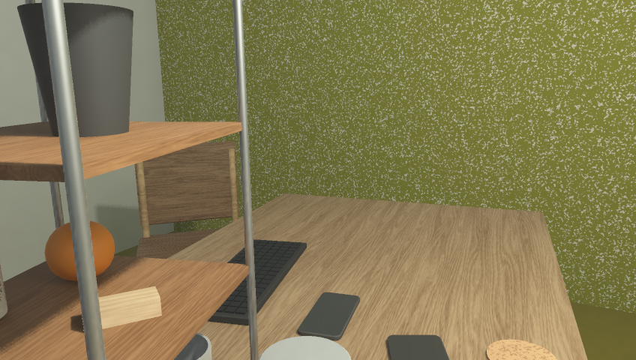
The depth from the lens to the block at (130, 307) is 42.5 centimetres.
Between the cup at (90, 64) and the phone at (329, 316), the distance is 53.0 centimetres.
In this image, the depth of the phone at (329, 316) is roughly 77.1 centimetres.
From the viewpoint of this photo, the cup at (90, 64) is 39.2 centimetres away.
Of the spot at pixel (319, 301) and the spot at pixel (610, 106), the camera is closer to the spot at pixel (319, 301).
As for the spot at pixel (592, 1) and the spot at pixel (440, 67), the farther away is the spot at pixel (440, 67).
